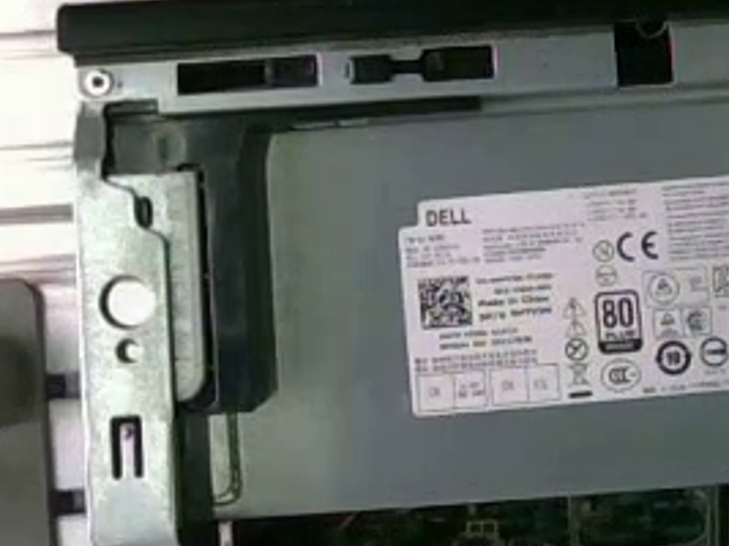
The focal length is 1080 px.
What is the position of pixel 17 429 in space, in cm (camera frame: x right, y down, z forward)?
(-11.7, 5.2, 38.0)

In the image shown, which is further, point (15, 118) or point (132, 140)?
point (15, 118)

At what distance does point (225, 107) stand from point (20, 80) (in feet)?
0.661

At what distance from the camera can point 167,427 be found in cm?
20.5

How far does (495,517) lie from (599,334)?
15.5 centimetres

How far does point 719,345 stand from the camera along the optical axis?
8.38 inches

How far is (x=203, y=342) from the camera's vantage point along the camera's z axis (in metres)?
0.207

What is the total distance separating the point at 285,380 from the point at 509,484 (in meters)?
0.049

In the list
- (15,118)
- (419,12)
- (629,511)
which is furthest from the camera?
(15,118)

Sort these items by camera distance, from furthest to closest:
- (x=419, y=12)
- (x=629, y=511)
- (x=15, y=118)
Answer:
(x=15, y=118) > (x=629, y=511) > (x=419, y=12)

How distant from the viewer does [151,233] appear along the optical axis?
8.04 inches

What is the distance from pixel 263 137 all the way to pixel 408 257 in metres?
0.037

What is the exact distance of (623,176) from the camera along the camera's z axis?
0.696 ft

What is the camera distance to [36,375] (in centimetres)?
37.9

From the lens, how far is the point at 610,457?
215mm

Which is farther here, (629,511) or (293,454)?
(629,511)

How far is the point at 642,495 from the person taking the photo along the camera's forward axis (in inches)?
13.89

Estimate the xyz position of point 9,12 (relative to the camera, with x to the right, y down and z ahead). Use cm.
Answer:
(-12.4, -9.2, 38.1)

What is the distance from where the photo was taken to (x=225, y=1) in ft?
0.674

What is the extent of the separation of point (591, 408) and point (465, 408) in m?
0.025

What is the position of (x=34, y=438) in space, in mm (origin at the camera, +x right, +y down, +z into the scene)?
(-111, 55, 380)

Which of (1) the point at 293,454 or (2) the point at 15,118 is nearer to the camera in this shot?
(1) the point at 293,454

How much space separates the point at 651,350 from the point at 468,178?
0.164ft
